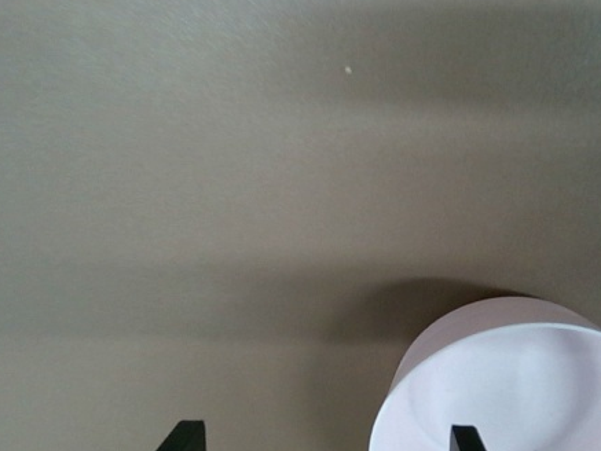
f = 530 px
What is the depth value of the pink bowl near (x=563, y=395) in cm? Return JSON.
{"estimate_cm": 22.7}
Depth estimate for the spot at pixel (x=143, y=359), please. Give it in cm. Return JSON.
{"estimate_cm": 25.6}
Say which is more distant from the camera: the spot at pixel (x=118, y=367) or the spot at pixel (x=304, y=171). Return JSON.
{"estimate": "spot at pixel (x=118, y=367)"}
How far is the spot at pixel (x=143, y=359) away from the pink bowl near (x=563, y=395) in cm? Return JSON.
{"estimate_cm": 19.6}
I want to know how far the spot at pixel (x=454, y=186) is from the camera. Give it in cm. Return JSON.
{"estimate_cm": 20.9}
Distance of the spot at pixel (x=8, y=51) from the lens in cm? Return JSON.
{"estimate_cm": 22.1}
